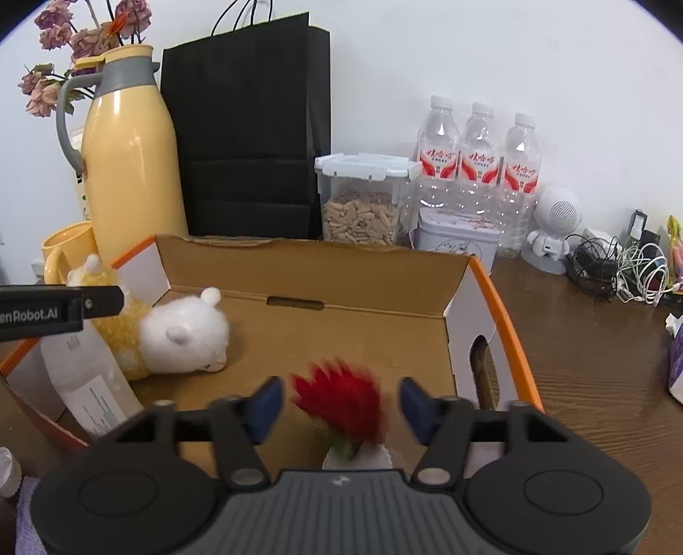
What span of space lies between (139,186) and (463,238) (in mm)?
402

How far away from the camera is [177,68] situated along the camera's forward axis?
0.327m

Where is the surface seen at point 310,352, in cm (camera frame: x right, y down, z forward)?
(-2.6, 3.7, 26.2)

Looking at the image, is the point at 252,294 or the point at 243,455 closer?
the point at 243,455

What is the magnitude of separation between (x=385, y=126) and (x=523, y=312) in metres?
0.334

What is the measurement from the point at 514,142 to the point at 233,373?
1.541 ft

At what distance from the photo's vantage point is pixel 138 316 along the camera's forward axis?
19.7 cm

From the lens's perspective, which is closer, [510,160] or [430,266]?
[430,266]

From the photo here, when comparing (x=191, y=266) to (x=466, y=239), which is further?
(x=466, y=239)

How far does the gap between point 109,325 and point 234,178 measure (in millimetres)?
302

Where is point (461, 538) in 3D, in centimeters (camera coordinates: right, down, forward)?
(1.9, 3.7, 3.9)

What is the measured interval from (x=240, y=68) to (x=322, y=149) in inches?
6.67

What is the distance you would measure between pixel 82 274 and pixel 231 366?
139 millimetres

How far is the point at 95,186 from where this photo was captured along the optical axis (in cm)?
27.9

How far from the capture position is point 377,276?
29.0 centimetres

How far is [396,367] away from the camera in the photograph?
0.820 feet

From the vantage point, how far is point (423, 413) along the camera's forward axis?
9.4 centimetres

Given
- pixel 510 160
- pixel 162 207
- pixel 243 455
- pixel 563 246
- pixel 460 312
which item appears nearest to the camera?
pixel 243 455

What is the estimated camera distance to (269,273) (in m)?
0.305

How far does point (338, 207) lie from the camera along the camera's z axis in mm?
383

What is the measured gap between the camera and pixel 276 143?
365 millimetres

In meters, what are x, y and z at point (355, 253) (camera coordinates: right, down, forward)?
(0.011, -0.049, 0.281)

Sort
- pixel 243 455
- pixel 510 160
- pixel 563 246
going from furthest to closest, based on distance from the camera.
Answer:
1. pixel 563 246
2. pixel 510 160
3. pixel 243 455
